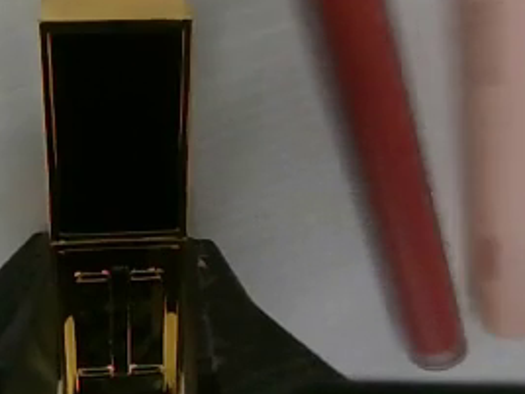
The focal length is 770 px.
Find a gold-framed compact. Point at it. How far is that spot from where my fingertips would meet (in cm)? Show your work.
Where the fingertips would meet: pixel (124, 255), depth: about 14.9 cm
Gold-framed compact: pixel (116, 42), depth: about 11.8 cm
Forward = object depth - fingertip depth = 11.8 - 14.9 = -3.1 cm
Right of the fingertips: about 0.0 cm
Down from the fingertips: about -3.6 cm
Total distance = sqrt(forward^2 + right^2 + down^2) = sqrt((-3.1)^2 + 0.0^2 + (-3.6)^2) = 4.8 cm
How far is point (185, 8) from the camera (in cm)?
12.0
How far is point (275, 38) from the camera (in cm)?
13.7
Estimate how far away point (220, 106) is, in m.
0.142
